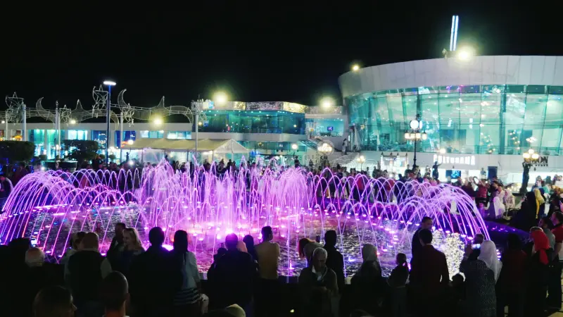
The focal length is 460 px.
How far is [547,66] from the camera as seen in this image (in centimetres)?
3681

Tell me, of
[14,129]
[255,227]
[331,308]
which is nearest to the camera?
[331,308]

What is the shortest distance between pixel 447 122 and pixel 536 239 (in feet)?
117

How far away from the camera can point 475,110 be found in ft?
131

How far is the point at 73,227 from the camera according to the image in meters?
14.4

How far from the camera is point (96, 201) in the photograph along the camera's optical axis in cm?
1984

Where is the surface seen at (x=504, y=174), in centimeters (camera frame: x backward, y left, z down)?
(-3853, -1848, 131)

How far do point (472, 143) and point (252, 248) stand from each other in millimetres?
38214

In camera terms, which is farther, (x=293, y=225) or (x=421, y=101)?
(x=421, y=101)

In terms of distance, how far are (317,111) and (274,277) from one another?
2120 inches

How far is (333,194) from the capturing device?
21.5 meters

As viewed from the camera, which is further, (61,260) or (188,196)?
(188,196)

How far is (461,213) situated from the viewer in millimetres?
17125

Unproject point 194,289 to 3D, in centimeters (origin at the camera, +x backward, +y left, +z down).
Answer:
(-524, 98, 147)

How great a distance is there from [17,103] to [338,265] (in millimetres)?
56676

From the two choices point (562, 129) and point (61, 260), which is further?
point (562, 129)

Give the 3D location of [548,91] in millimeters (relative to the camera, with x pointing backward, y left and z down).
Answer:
(-37812, -21744, -5472)

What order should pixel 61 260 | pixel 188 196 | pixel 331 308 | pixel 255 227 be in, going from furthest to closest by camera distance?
pixel 188 196 > pixel 255 227 > pixel 61 260 > pixel 331 308

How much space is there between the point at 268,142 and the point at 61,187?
134 ft

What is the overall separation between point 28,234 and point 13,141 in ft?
86.4

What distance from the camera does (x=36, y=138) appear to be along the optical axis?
67812 millimetres

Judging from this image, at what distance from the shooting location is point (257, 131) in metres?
59.2

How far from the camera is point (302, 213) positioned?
19469 mm
